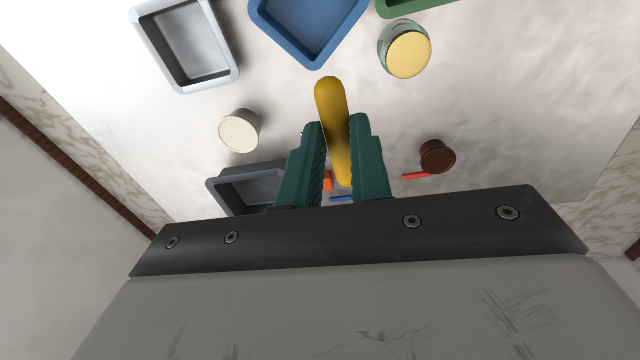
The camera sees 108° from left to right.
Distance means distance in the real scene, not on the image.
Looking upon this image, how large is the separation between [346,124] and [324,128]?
0.014 m

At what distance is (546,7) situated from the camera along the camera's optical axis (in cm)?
43.2

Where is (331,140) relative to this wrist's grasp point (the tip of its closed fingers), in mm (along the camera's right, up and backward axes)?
(-4, -6, 4)

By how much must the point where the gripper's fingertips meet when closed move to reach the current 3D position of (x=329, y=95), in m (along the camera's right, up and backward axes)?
(-0.006, 0.015, 0.023)

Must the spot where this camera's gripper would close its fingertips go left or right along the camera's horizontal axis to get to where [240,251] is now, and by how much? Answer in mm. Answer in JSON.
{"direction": "left", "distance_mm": 33}

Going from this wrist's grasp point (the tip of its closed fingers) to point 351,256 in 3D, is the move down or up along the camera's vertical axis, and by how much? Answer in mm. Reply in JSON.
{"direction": "down", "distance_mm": 49}

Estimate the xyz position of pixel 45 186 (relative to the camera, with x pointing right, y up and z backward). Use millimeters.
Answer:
(-1984, -47, -1696)

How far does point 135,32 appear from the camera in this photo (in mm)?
512

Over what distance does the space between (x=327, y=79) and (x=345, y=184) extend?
0.073 m

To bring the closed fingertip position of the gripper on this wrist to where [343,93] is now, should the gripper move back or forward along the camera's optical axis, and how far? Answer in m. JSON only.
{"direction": "back", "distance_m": 0.019}

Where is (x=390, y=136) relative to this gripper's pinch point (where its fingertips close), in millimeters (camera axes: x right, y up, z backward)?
(178, 86, -482)

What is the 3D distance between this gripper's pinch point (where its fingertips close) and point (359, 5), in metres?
0.384

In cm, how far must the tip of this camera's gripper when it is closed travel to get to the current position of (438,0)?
41.6

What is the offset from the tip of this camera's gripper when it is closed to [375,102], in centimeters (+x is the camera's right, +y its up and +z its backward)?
(12.4, 15.8, -42.4)

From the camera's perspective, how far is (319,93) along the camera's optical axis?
12.8 centimetres

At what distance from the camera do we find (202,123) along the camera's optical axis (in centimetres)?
64.9

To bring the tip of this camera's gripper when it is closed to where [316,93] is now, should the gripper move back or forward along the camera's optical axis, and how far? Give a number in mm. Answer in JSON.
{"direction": "back", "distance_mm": 20}

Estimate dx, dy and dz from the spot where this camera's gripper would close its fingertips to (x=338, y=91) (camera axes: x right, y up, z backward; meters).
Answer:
(-0.001, 0.017, 0.022)

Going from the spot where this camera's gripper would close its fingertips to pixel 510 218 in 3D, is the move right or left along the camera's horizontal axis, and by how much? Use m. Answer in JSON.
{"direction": "right", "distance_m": 0.031}
